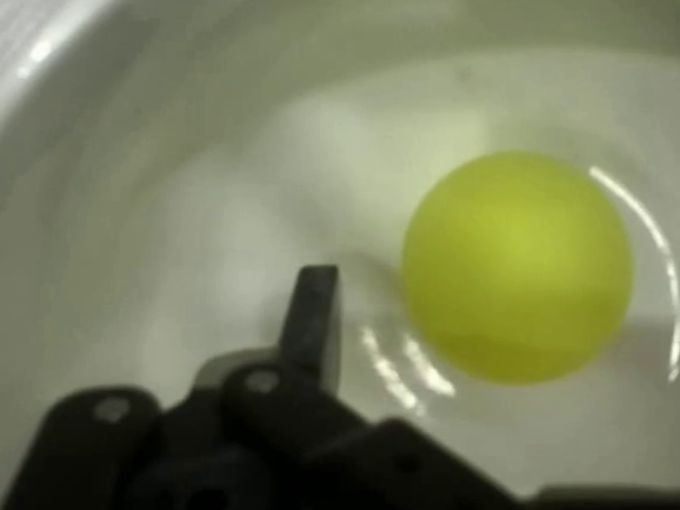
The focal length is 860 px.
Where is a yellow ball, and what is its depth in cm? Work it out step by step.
Pixel: (515, 239)
Opposite edges: (517, 152), (517, 383)
Apparent span = 383 - 152 = 231 px
Physical span ≈ 4.1 cm
Distance = focal length * physical span / apparent span = 860 * 4.1 / 231 = 15.3 cm
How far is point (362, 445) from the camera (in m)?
0.095
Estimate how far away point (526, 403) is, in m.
0.176
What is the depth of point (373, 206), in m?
0.164
